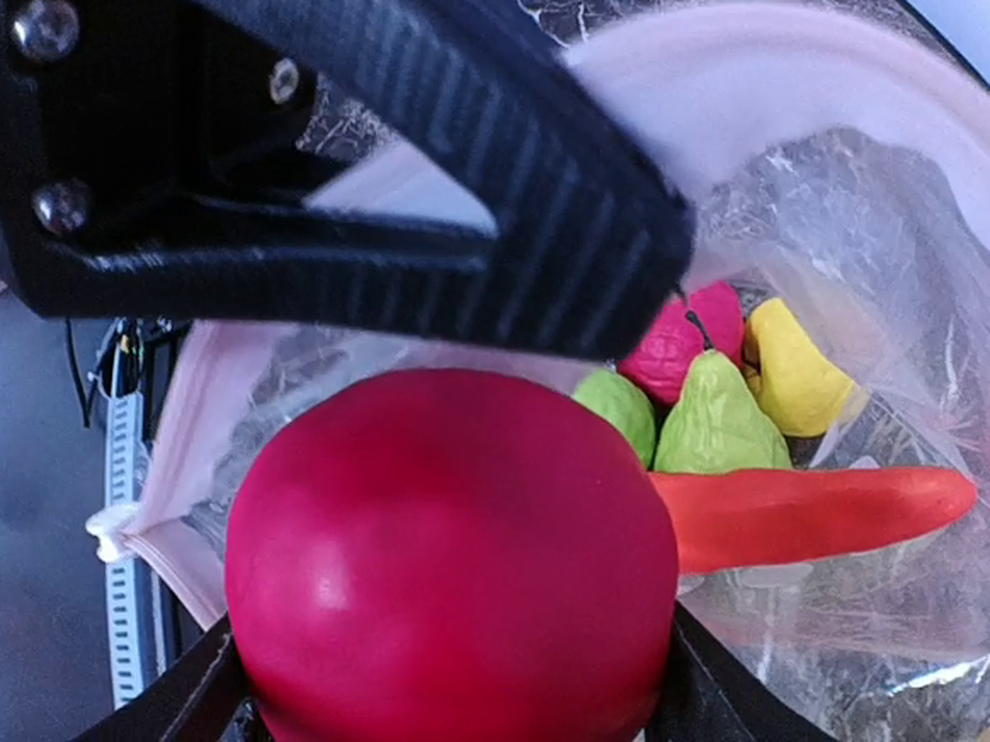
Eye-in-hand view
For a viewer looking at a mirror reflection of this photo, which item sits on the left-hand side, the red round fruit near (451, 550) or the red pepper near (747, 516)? the red pepper
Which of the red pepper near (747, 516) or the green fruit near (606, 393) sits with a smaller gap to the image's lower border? the red pepper
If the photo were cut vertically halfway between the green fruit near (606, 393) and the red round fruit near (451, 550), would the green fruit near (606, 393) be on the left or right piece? right
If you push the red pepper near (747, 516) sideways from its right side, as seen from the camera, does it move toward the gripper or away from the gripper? toward the gripper
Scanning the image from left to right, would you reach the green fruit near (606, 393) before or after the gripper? after
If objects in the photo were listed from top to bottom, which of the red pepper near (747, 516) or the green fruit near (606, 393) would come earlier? the green fruit
